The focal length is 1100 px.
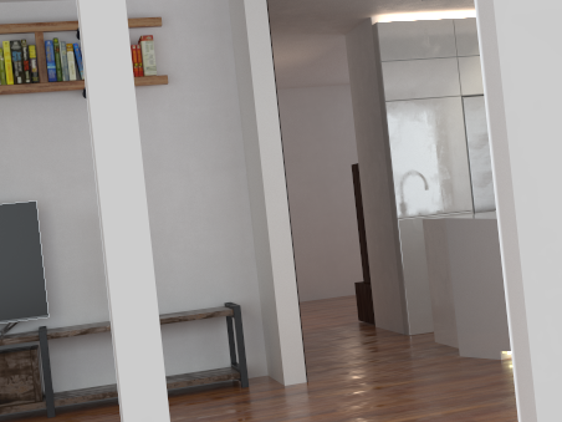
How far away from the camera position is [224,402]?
6.40 meters

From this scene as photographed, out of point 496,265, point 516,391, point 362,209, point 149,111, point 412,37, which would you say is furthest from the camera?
point 362,209

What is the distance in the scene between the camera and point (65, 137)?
707cm

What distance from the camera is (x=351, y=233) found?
43.2 ft

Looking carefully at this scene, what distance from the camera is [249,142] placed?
708 cm

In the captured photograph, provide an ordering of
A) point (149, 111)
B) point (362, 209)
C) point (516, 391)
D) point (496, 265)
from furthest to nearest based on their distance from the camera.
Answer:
point (362, 209), point (149, 111), point (496, 265), point (516, 391)

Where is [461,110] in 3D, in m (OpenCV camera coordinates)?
(1.43, -0.80, 8.63)

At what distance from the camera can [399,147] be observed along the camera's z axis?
27.9 feet

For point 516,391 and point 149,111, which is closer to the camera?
point 516,391

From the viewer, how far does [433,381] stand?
6.22 metres

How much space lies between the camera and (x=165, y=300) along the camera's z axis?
7168mm

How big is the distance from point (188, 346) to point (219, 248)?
0.66 m

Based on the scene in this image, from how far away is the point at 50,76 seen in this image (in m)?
6.87

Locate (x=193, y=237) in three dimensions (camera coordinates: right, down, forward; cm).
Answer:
(-56, 17, 721)

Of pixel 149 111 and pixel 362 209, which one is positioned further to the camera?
pixel 362 209

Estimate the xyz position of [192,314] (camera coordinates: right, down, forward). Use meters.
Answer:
(-0.54, 0.63, 6.88)

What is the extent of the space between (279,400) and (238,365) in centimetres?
89

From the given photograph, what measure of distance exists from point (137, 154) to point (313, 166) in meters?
10.9

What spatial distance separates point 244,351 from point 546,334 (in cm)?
463

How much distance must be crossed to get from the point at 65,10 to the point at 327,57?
13.4ft

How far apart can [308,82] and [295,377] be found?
6391 millimetres

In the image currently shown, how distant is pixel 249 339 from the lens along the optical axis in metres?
7.27

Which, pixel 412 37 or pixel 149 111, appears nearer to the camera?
pixel 149 111
